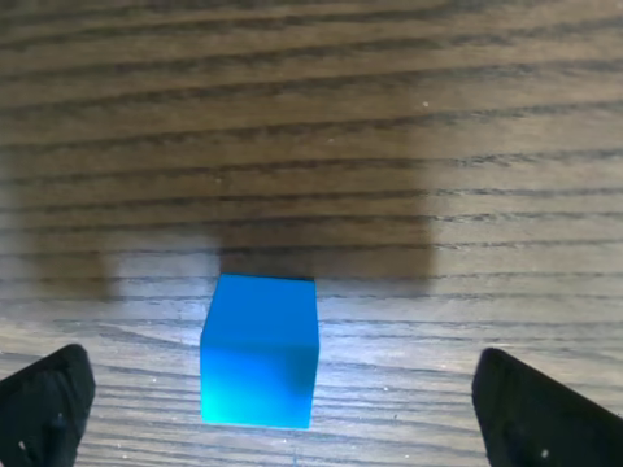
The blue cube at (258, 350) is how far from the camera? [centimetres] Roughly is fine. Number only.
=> 9
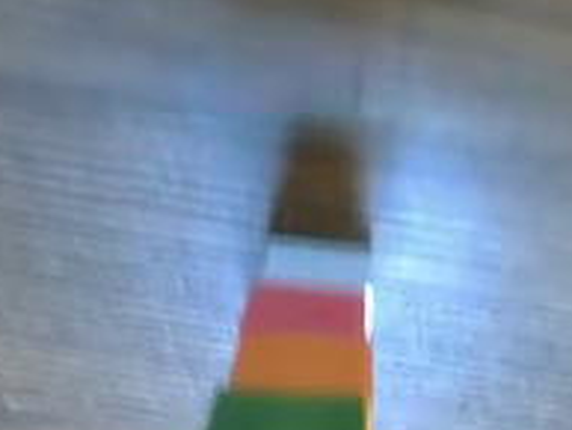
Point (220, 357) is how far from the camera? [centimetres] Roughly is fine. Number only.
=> 25
